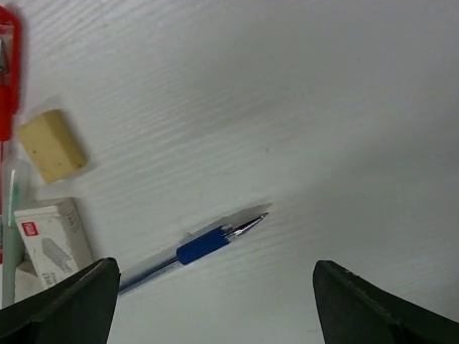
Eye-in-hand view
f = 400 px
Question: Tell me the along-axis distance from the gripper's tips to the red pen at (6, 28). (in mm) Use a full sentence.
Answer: Looking down the gripper's axis, the fingertips are behind the red pen at (6, 28) by 102 millimeters.

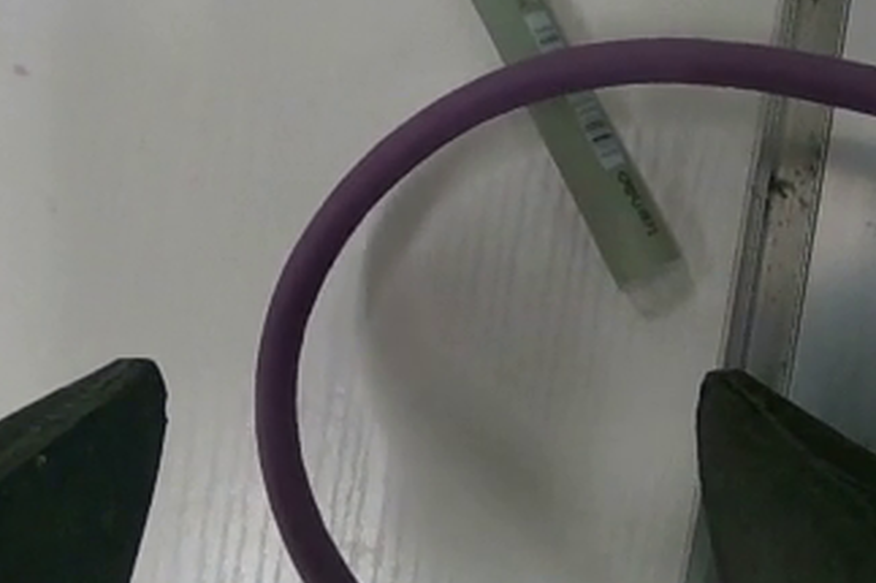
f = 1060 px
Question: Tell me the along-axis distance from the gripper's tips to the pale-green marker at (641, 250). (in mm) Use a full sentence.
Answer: Looking down the gripper's axis, the fingertips are behind the pale-green marker at (641, 250) by 30 millimeters.

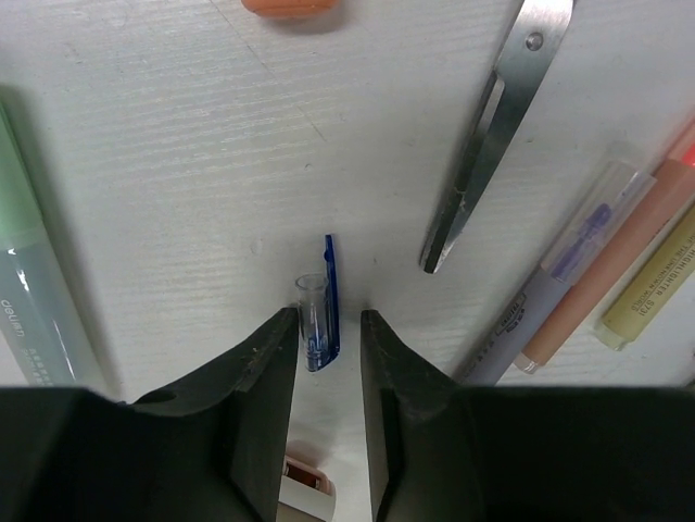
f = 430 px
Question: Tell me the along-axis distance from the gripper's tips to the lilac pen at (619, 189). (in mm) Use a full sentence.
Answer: Looking down the gripper's axis, the fingertips are behind the lilac pen at (619, 189) by 16 millimeters.

